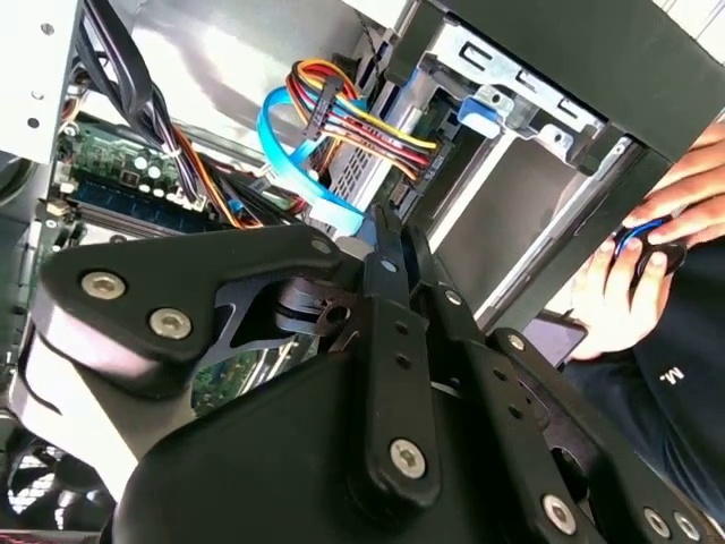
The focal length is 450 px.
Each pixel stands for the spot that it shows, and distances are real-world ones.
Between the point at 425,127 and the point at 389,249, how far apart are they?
74 millimetres

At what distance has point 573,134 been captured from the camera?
185 mm

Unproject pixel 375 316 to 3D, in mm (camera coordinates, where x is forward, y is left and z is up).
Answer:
(93, -3, -10)

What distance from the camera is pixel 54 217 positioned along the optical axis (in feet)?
0.962

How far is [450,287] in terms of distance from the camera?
136mm

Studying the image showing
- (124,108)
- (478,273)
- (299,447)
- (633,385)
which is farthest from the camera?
(633,385)

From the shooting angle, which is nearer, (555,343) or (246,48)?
(246,48)

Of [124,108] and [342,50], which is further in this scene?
[342,50]

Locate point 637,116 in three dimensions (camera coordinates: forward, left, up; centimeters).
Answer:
(17.0, -10.6, 5.9)

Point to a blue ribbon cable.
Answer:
(297, 158)

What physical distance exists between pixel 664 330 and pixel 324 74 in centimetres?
49.7

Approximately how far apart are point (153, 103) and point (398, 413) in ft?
0.709

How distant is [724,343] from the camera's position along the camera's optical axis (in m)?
0.446

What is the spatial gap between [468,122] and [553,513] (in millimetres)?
142

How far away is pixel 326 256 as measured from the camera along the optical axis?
11.3 centimetres

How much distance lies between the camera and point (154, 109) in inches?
8.88

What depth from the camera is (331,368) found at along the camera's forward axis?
0.085 m

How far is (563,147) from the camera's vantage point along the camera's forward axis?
7.43 inches
